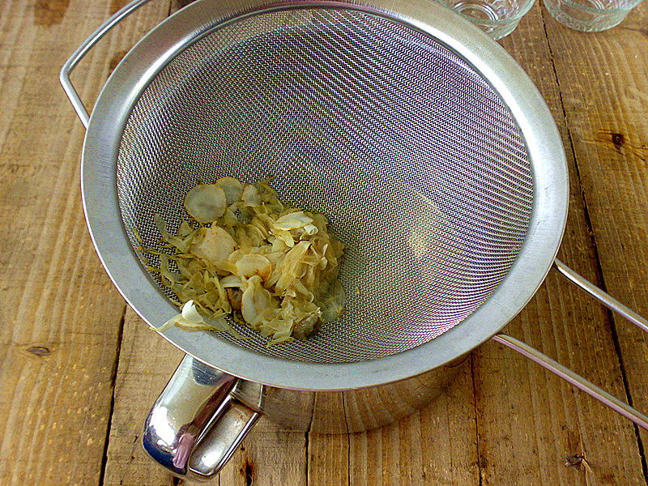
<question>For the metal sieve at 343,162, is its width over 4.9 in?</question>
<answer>Yes.</answer>
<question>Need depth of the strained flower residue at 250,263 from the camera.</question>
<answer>13.9 in.</answer>
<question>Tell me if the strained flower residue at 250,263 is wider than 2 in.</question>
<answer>Yes.</answer>
